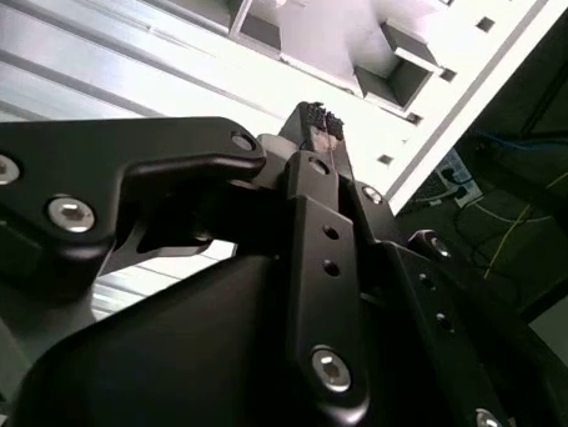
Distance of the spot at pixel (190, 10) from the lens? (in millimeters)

319

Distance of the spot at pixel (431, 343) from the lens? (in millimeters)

87

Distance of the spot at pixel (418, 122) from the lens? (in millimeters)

384

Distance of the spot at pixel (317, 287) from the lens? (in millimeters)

85

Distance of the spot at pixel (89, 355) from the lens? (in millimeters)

61

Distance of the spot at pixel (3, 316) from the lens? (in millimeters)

69

